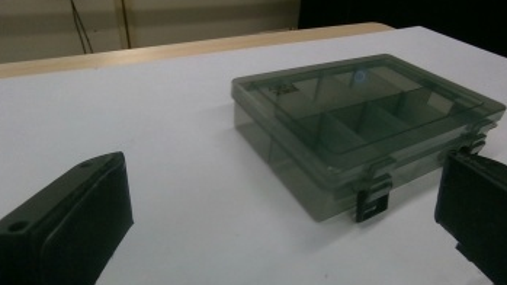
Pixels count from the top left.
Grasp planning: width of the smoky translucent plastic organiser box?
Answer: 20.7 centimeters
